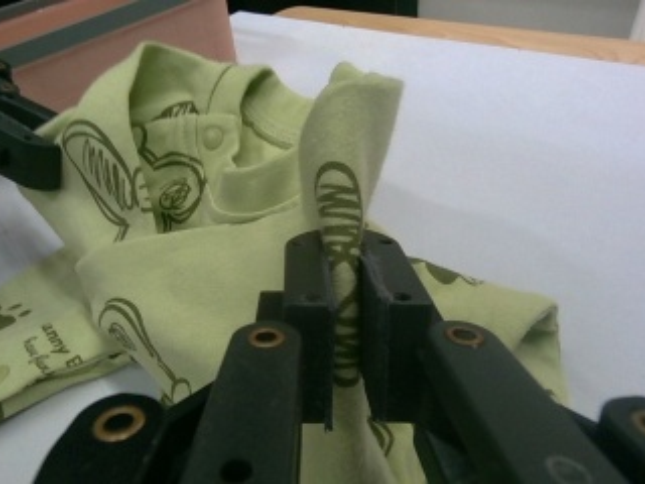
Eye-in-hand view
What's the z-distance of the point at (x=200, y=243) from the camera, in inches? Tell me briefly.

Close to 6.3 inches.

How far would I have to move to get from the point at (x=218, y=115) to the point at (x=543, y=378) in a straight line, in inches? Tell me briefly.

6.4 inches

Give an estimate of the distance between the point at (x=420, y=319) and the point at (x=73, y=150). Measure in inches. Tell me briefly.

Roughly 6.3 inches.

